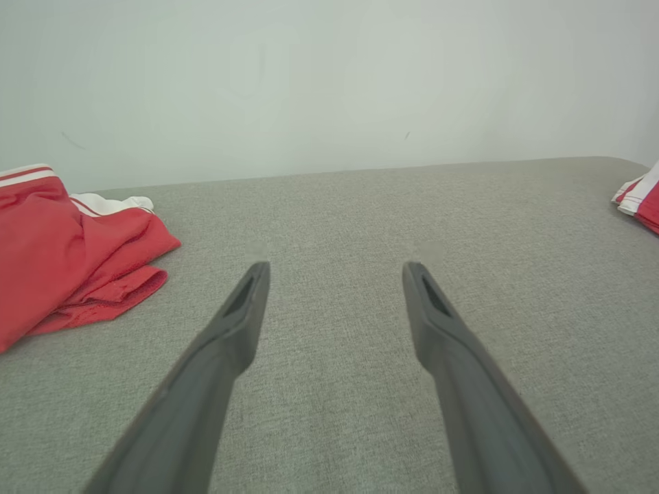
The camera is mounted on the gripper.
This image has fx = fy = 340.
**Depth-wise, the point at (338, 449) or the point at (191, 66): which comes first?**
the point at (338, 449)

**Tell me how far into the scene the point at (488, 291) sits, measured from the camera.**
The depth is 27.3 cm.

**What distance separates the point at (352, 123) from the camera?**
Roughly 59.9 cm from the viewpoint.

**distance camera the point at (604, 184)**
46.1 cm or so.

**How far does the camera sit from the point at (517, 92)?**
About 63.5 cm.

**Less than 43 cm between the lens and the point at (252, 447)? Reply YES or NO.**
YES

